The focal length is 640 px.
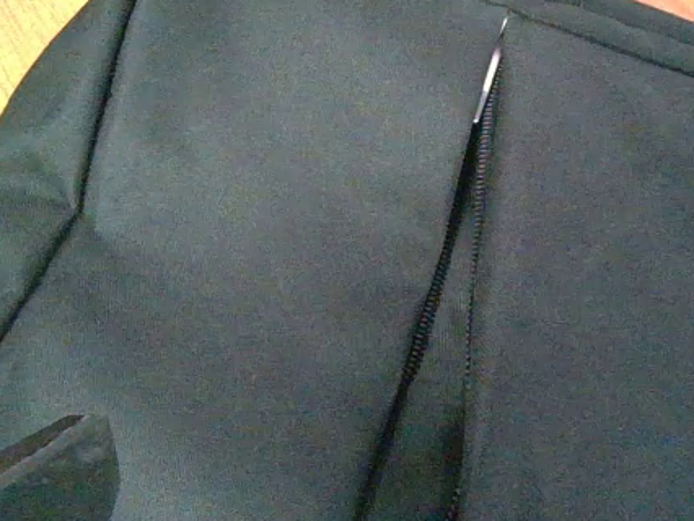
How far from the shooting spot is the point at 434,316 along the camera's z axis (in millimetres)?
176

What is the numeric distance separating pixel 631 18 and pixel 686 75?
26mm

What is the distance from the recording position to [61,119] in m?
0.190

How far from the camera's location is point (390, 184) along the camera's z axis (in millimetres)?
179

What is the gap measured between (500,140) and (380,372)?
68 millimetres

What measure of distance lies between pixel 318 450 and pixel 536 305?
6.5 centimetres

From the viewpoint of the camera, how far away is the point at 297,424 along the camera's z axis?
165mm

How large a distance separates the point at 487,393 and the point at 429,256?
5.5 centimetres

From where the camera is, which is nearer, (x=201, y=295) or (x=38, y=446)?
(x=38, y=446)

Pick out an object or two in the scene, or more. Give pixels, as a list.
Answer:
- partly open zipper [463,261]

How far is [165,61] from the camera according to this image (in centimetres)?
18.9

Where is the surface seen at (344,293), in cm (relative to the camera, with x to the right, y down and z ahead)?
(0.0, 0.9, 17.7)

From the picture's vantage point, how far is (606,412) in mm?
134

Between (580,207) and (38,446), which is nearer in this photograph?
(38,446)

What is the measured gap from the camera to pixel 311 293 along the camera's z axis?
178 millimetres

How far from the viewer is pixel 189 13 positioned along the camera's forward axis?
188mm

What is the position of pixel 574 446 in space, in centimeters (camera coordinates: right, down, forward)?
(4.7, 3.9, 13.1)

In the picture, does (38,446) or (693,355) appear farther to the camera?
(693,355)
